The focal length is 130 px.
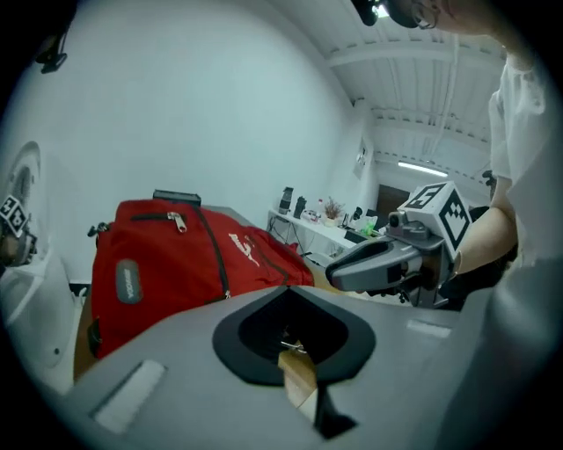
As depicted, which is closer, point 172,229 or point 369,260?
point 369,260

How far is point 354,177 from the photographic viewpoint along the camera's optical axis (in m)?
1.897

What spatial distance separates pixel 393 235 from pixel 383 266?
0.080 m

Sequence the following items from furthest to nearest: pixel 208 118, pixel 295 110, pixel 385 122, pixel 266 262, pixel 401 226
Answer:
1. pixel 385 122
2. pixel 295 110
3. pixel 208 118
4. pixel 266 262
5. pixel 401 226

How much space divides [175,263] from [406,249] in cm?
26.5

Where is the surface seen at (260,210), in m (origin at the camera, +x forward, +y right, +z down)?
(1.180, -0.205, -0.125)

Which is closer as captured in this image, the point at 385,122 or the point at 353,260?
the point at 353,260

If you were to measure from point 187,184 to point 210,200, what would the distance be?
18.9cm

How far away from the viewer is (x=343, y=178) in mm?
1806

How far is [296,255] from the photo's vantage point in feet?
1.400

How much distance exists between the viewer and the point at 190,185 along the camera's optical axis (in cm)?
71.4

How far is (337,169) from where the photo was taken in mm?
1838

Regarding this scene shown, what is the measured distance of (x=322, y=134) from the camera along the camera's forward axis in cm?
136.5

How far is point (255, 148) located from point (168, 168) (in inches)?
24.09

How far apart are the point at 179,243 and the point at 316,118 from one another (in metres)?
1.662

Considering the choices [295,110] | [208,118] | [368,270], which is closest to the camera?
[368,270]

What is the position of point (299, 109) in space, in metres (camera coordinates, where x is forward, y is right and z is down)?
(1.020, 0.150, -1.092)

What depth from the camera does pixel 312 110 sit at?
3.686ft

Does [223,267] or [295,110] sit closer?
[223,267]

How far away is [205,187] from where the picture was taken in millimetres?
784

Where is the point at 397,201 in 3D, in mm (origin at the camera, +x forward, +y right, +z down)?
(3989, 4186, -839)

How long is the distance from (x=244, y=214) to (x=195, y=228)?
2.955 ft

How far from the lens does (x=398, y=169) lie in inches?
119.35
